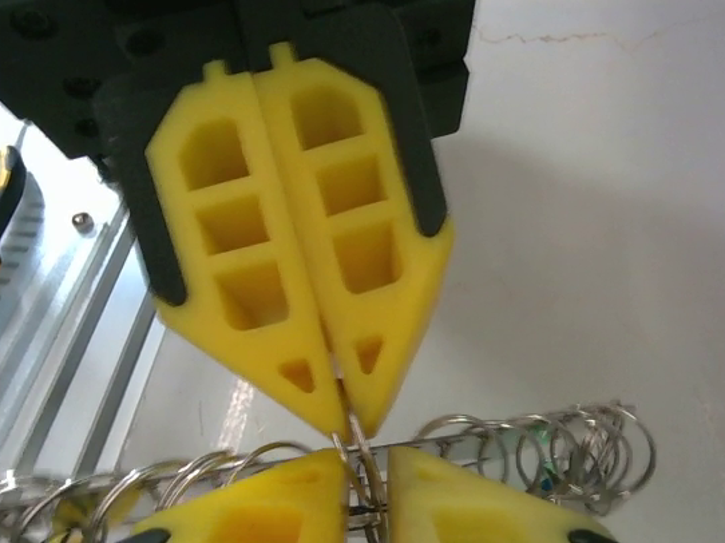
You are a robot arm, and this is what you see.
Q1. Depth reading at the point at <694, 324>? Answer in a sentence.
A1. In this image, the depth of the point at <694, 324> is roughly 242 millimetres.

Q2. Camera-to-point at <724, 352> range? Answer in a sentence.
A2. Relative to the camera, the point at <724, 352> sits at a depth of 234 millimetres.

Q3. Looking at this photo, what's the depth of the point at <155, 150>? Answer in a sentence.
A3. The distance between the lens and the point at <155, 150> is 86 millimetres.

